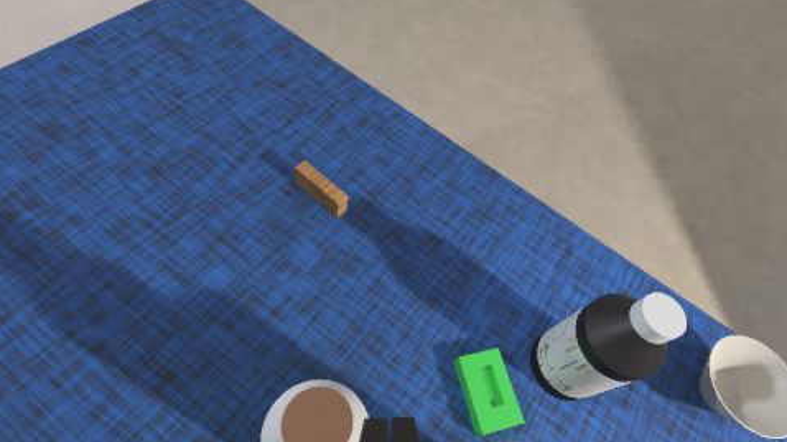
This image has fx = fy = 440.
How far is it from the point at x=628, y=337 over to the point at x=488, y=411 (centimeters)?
Approx. 12cm
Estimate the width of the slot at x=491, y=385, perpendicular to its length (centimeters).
Approx. 1cm
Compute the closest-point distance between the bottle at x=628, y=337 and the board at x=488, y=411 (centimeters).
Approx. 3cm
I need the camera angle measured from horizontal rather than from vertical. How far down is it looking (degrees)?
Approx. 57 degrees
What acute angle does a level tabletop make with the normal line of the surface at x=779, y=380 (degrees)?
Approx. 30 degrees
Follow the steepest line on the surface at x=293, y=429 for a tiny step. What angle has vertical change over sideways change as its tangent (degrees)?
Approx. 0 degrees
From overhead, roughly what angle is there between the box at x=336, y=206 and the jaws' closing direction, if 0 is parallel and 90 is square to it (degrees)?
Approx. 41 degrees
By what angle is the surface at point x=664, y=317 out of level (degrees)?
Approx. 0 degrees
